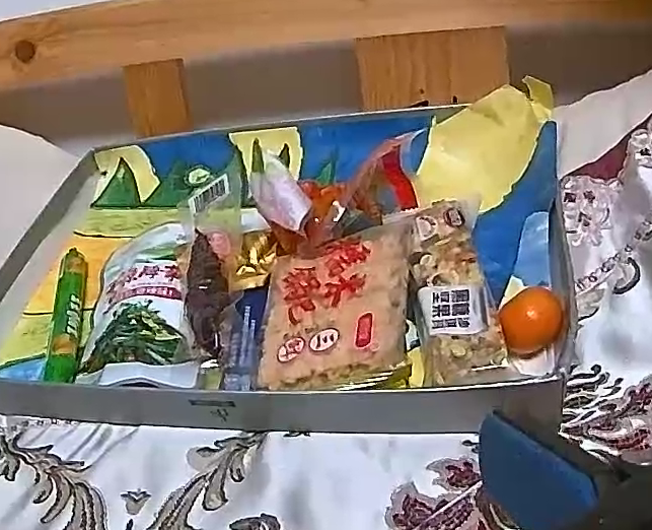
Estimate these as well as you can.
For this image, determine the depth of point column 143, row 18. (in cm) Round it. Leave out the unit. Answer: 56
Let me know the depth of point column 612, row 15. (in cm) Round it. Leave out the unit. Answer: 54
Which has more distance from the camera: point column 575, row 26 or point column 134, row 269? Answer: point column 575, row 26
